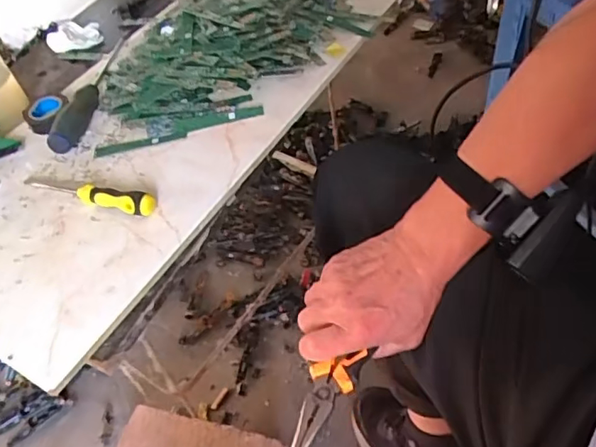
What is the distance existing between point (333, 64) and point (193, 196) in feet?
0.729

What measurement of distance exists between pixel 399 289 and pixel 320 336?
0.069 metres

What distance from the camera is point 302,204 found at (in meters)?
1.026

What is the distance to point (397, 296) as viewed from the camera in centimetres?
42.0

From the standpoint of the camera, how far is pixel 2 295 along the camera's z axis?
0.478m

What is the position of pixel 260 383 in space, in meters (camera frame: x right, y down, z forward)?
(-0.059, 0.248, 0.866)

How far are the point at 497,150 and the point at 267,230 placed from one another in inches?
26.94

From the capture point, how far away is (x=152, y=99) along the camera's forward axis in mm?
605

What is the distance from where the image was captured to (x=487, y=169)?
0.382 meters

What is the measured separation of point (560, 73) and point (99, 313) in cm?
37.8

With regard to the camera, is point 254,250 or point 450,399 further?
point 254,250

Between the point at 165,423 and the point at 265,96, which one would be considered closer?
the point at 265,96

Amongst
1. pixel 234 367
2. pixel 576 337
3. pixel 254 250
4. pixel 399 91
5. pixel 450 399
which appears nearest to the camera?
pixel 576 337

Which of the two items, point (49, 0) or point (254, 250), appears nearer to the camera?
point (254, 250)

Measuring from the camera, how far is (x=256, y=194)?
105.8 centimetres

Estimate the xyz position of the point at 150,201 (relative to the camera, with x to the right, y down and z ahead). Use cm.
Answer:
(-13.4, -2.0, 50.9)

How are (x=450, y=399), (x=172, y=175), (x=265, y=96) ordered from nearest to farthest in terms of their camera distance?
(x=450, y=399), (x=172, y=175), (x=265, y=96)

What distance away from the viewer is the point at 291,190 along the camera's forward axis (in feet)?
3.407

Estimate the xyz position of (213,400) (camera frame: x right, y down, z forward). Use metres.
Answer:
(-0.129, 0.270, 0.853)

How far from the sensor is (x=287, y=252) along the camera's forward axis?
3.238 ft

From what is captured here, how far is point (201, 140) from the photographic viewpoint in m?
0.575

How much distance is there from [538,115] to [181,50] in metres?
0.411

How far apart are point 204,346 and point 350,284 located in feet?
1.798
